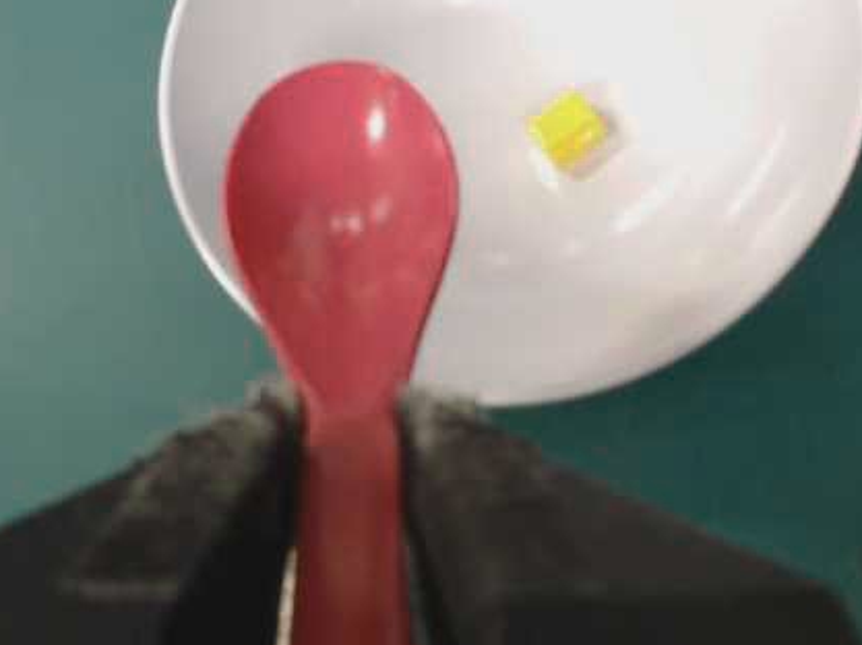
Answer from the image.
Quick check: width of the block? About 15 millimetres
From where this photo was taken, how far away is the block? About 323 millimetres
